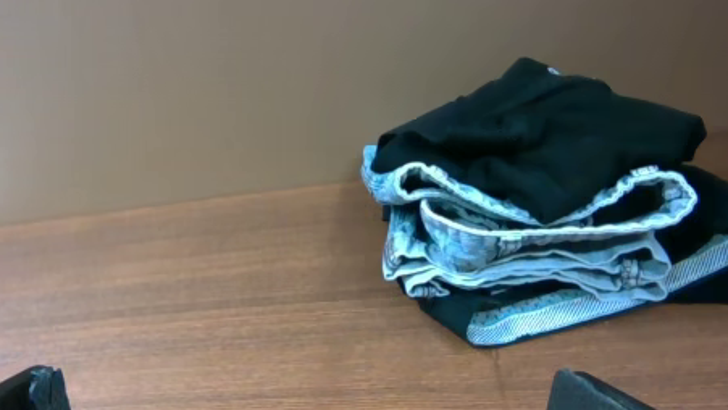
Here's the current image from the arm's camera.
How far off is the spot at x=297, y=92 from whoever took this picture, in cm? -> Approximately 57.3 centimeters.
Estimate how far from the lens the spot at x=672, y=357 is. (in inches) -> The spot at x=672, y=357 sits about 13.2 inches away.
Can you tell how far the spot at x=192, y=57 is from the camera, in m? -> Roughly 0.549 meters from the viewpoint.
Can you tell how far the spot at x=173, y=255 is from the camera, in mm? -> Roughly 523 millimeters from the viewpoint.
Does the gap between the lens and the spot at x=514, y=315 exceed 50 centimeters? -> nope
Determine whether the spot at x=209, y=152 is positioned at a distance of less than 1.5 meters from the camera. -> yep
